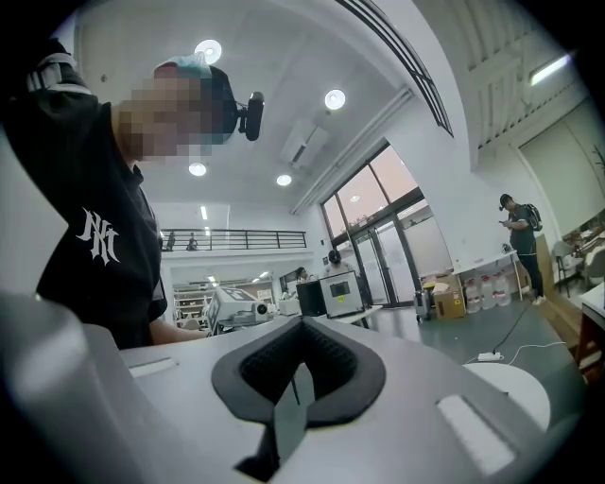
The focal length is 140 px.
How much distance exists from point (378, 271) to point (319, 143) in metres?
4.28

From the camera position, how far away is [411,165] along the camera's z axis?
8.780ft

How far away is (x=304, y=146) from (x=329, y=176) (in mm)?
1542

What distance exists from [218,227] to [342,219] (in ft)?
15.07

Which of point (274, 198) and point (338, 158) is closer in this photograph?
point (338, 158)

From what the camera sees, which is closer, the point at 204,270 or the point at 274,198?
the point at 204,270

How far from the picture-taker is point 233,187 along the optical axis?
4829 millimetres

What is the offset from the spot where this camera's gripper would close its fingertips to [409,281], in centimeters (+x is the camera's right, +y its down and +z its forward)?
(275.4, 87.8, 299.3)

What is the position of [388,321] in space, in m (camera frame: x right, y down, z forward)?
(2.019, 1.798, 2.802)

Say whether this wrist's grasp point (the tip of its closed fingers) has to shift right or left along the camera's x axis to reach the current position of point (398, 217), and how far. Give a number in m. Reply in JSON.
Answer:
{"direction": "right", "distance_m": 2.567}

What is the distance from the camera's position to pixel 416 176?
2629mm

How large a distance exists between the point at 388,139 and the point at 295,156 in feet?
8.73

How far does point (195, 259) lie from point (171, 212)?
2.50 meters

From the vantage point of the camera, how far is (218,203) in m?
5.11

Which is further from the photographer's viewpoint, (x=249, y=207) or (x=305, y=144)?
(x=249, y=207)

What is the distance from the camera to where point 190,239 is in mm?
4087

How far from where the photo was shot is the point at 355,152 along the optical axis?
12.546 ft

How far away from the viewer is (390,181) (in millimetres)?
3411

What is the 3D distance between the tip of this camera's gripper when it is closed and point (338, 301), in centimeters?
153.4

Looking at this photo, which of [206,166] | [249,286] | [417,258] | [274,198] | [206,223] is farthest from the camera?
[249,286]

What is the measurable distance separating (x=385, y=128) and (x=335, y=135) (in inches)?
61.86

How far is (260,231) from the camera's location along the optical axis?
17.316ft

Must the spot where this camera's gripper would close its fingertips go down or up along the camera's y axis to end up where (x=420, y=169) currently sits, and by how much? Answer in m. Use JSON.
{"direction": "up", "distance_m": 1.797}

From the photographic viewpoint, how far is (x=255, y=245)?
16.702 feet

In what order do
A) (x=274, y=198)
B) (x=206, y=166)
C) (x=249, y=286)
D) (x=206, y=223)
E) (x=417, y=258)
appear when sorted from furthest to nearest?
1. (x=249, y=286)
2. (x=274, y=198)
3. (x=206, y=223)
4. (x=206, y=166)
5. (x=417, y=258)

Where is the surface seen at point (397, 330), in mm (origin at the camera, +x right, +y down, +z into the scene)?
(1947, 1753, 2351)

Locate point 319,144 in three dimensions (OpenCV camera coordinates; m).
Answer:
(0.545, -3.134, 3.886)
